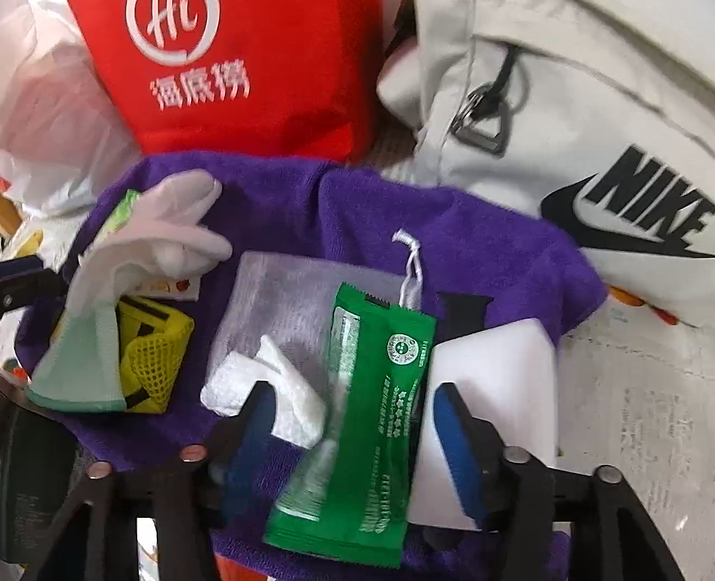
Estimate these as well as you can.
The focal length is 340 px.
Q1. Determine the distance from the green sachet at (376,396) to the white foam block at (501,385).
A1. 5.5 centimetres

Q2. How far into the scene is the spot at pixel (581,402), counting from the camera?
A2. 15.1 centimetres

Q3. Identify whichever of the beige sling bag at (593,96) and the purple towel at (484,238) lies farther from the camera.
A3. The purple towel

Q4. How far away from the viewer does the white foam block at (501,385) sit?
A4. 11.0 centimetres

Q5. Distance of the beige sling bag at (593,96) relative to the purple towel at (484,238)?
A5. 10.3 centimetres

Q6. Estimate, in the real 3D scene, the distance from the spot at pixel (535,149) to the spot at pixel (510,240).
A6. 5.3 centimetres

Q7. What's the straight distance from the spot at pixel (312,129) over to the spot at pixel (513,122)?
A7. 13.4 centimetres

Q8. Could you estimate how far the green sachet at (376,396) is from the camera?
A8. 14.1 centimetres

